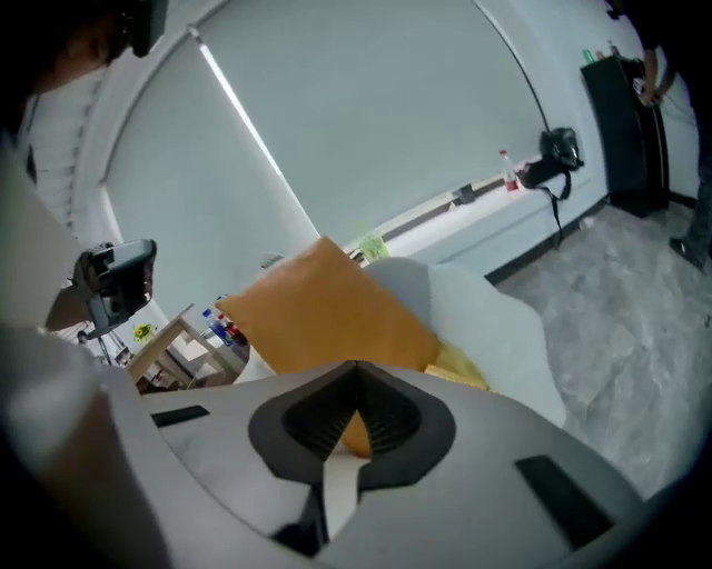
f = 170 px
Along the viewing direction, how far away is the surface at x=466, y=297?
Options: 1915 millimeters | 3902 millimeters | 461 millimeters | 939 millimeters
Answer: 461 millimeters
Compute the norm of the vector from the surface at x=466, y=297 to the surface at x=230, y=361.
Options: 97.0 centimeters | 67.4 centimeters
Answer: 97.0 centimeters
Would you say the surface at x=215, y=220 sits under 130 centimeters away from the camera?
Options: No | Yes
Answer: Yes
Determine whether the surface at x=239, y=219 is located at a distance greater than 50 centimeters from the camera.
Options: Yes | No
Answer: Yes
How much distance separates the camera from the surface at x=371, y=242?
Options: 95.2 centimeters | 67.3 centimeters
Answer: 67.3 centimeters
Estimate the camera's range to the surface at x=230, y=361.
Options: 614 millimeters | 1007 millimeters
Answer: 614 millimeters
